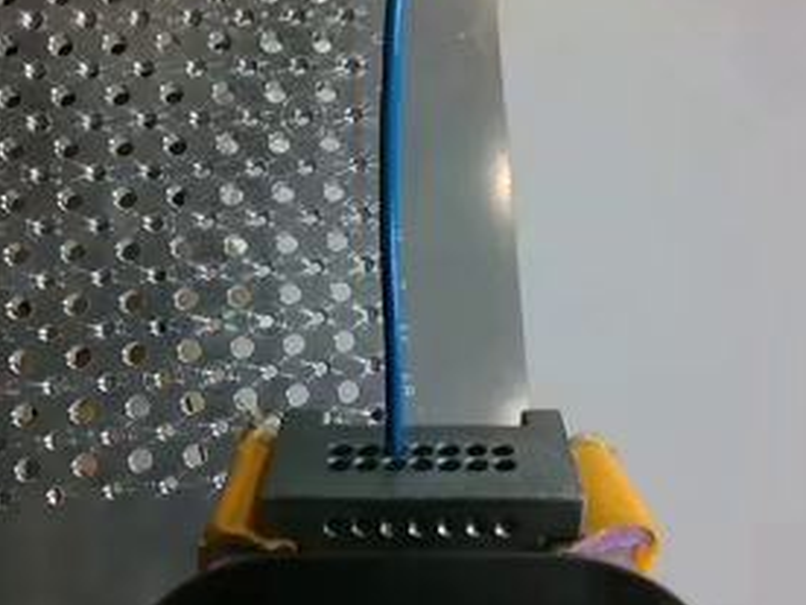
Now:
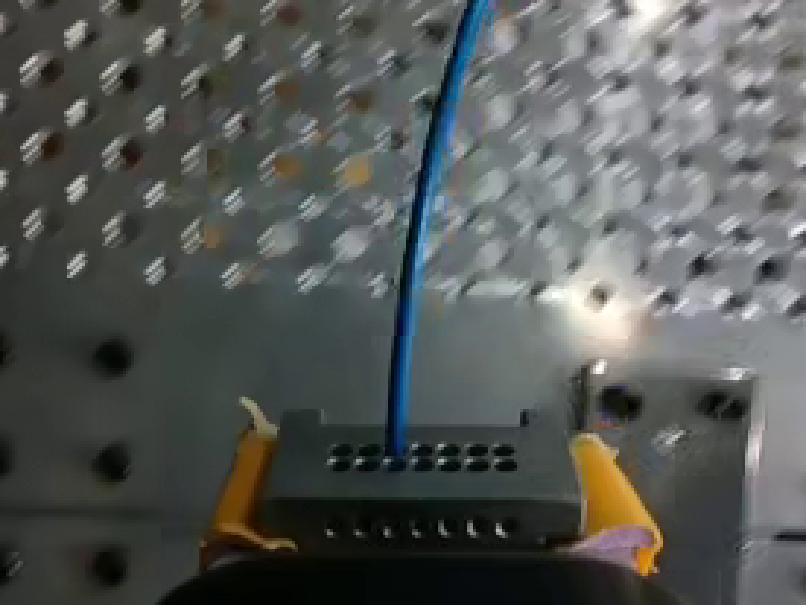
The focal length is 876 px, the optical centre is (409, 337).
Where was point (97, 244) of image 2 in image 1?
out of view
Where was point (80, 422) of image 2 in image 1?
out of view
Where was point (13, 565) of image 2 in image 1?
out of view
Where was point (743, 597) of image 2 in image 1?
out of view
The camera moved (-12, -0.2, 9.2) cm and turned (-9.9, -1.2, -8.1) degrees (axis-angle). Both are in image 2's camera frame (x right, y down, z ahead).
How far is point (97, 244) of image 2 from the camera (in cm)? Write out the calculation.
Match in image 1: out of view, so can't triangulate
Depth by eye ≈ 23.2 cm
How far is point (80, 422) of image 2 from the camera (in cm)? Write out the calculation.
Match in image 1: out of view, so can't triangulate
Depth by eye ≈ 23.7 cm
